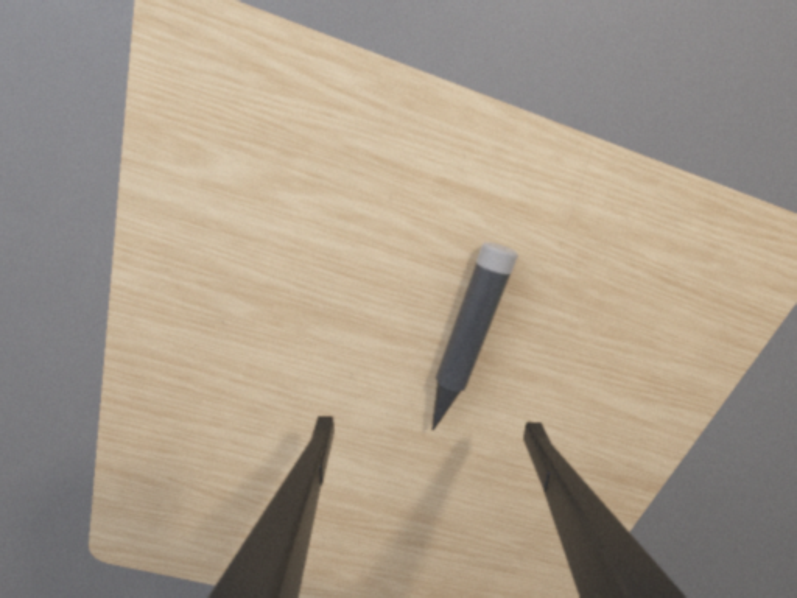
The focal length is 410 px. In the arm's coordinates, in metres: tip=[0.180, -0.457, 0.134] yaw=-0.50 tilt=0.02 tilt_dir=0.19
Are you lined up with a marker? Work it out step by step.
Marker: pixel (472, 324)
Going straight down, the gripper lands at: (422, 374)
Offset right in the image ≈ 0.021 m
Offset up in the image ≈ 0.038 m
Image right, in the arm's axes = (cos(yaw), sin(yaw)) = (cos(-0.50), sin(-0.50)) = (0.878, -0.479)
Image up, in the arm's axes = (-sin(yaw), cos(yaw)) = (0.479, 0.878)
Move = offset right · image right + offset up · image up = 0.021 · (0.878, -0.479) + 0.038 · (0.479, 0.878) = (0.037, 0.023) m
Target = tip + move = (0.180, -0.457) + (0.037, 0.023) = (0.217, -0.434) m
Length of the move = √(0.037² + 0.023²) = 0.044 m
Lined up (within 0.02 m)? 0.044 ≥ 0.02, so no
